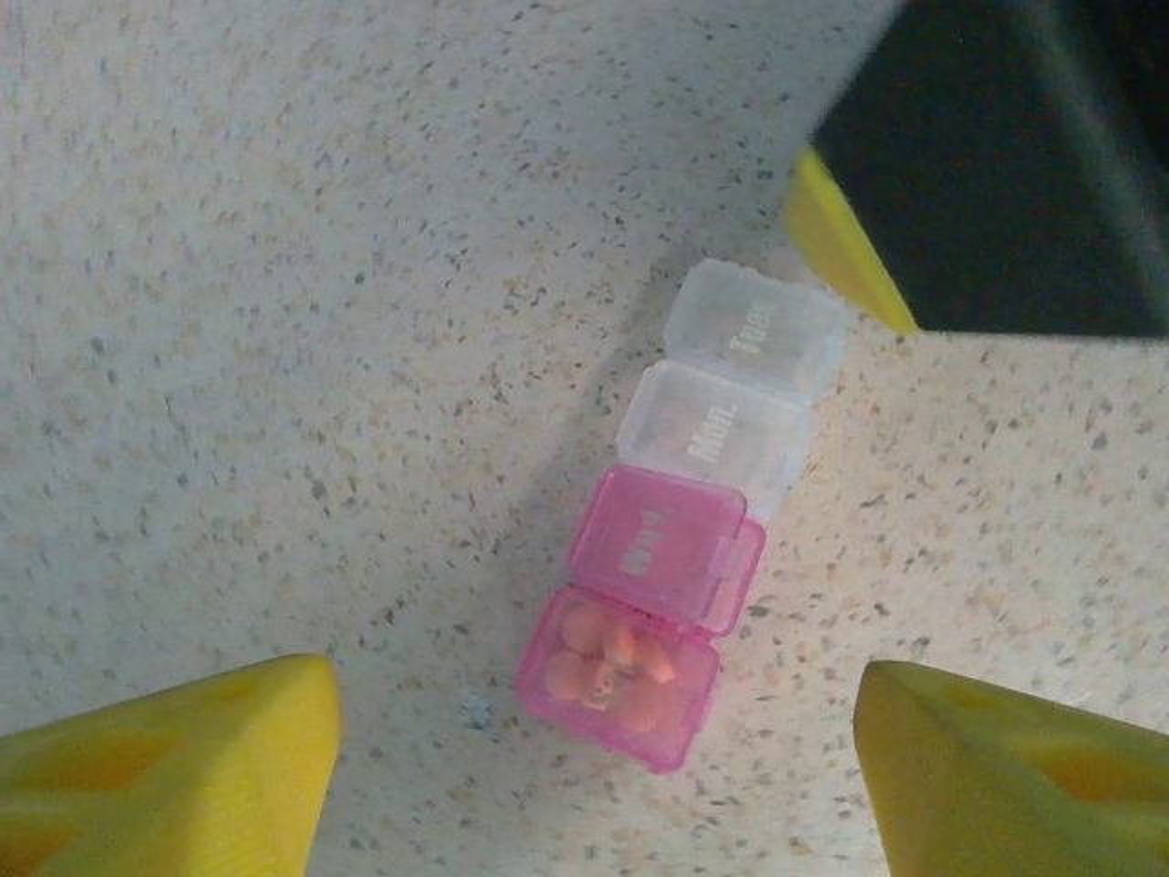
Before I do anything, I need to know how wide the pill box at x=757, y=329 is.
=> around 4 centimetres
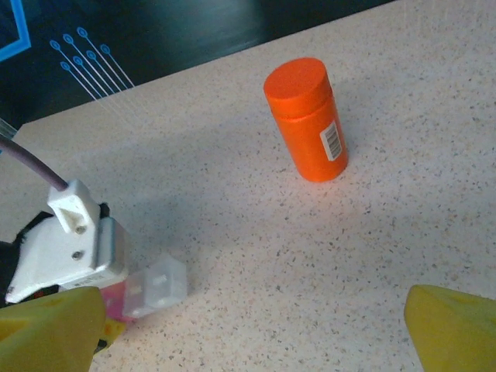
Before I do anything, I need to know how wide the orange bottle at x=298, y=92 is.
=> around 5 centimetres
